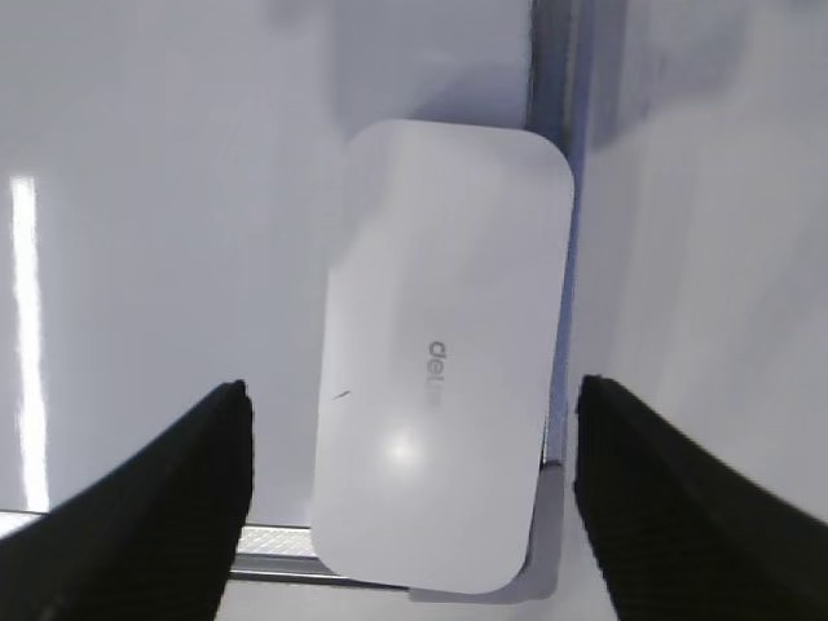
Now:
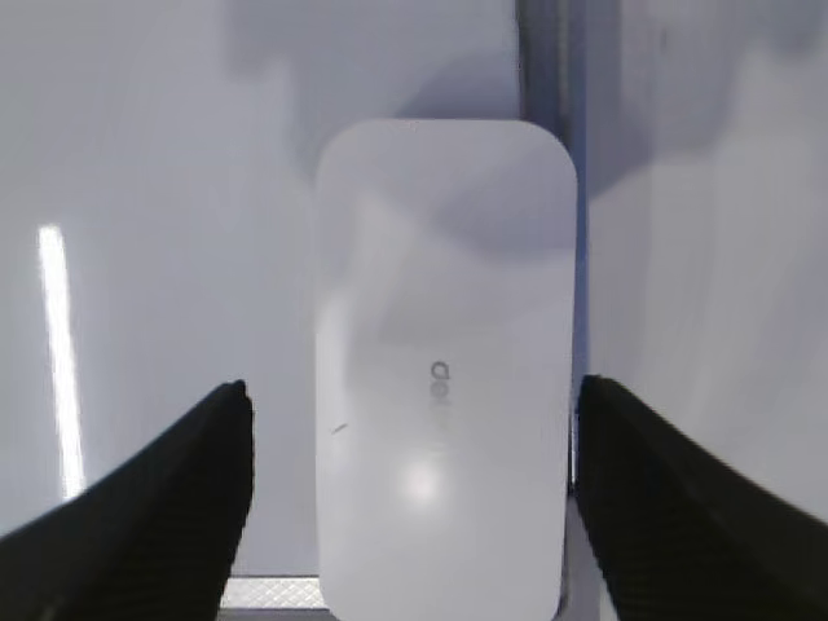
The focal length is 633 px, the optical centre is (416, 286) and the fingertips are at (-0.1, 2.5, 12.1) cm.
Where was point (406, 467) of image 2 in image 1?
[398, 435]
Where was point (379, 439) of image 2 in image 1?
[375, 408]
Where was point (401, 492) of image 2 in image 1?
[391, 458]
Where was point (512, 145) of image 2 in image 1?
[519, 153]
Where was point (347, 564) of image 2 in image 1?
[336, 520]
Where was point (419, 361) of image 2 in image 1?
[419, 340]
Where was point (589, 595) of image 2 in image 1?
[550, 553]
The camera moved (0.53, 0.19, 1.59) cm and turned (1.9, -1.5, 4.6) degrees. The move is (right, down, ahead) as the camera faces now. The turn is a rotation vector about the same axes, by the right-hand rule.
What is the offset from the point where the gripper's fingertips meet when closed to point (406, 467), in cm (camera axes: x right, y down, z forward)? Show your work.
In image 1: (398, 435)
Lens distortion: small
Without the rotation = (398, 435) rotated by (-1.9, 1.5, -4.6) degrees = (427, 458)
Shift in x = 427 - 406 = 21 px
Pixels from centre = 427 - 416 = 11 px
Depth = (focal length × move right - pixels from centre × move ahead) / shift = (633 × 0.53 - 11 × 1.59) / 21 = (335.49 - 17.49) / 21 = 318 / 21 = 15.1 cm
Right of the camera = (x - centre x) × depth / focal length = (406 - 416) × 15.1 / 633 = -0.2 cm
Down from the camera = (y - centre y) × depth / focal length = (467 - 286) × 15.1 / 633 = 4.3 cm
Offset = (right, down, depth) - fingertips = (-0.2, 4.3, 15.1) - (-0.1, 2.5, 12.1) = (-0.1, 1.8, 3.0) cm
Is that point where the fingertips would close? no
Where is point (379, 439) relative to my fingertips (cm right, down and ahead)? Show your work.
In image 1: (375, 408)
Lens distortion: small
Without the rotation = (375, 408) rotated by (-1.9, 1.5, -4.6) degrees = (402, 432)
Shift in x = 402 - 379 = 23 px
Pixels from centre = 402 - 416 = -14 px
Depth = (focal length × move right - pixels from centre × move ahead) / shift = (633 × 0.53 - (-14) × 1.59) / 23 = (335.49 - (-22.26)) / 23 = 357.75 / 23 = 15.6 cm
Right of the camera = (x - centre x) × depth / focal length = (379 - 416) × 15.6 / 633 = -0.9 cm
Down from the camera = (y - centre y) × depth / focal length = (439 - 286) × 15.6 / 633 = 3.8 cm
Offset = (right, down, depth) - fingertips = (-0.9, 3.8, 15.6) - (-0.1, 2.5, 12.1) = (-0.8, 1.3, 3.5) cm
Is that point where the fingertips would close? no
